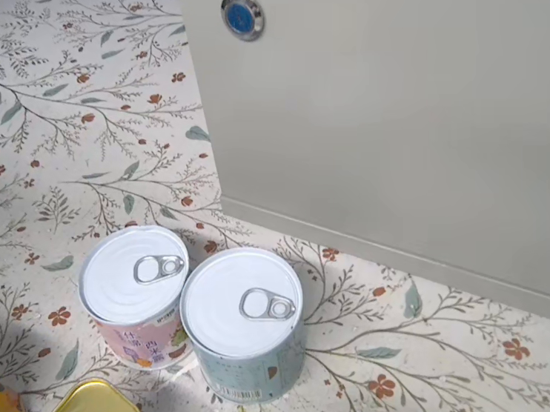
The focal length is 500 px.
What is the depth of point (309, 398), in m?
0.324
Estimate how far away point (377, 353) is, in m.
0.335
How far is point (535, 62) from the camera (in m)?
0.222
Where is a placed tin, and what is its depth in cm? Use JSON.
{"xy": [239, 300], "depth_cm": 30.4}
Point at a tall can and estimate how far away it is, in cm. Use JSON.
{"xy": [136, 266], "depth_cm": 33.1}
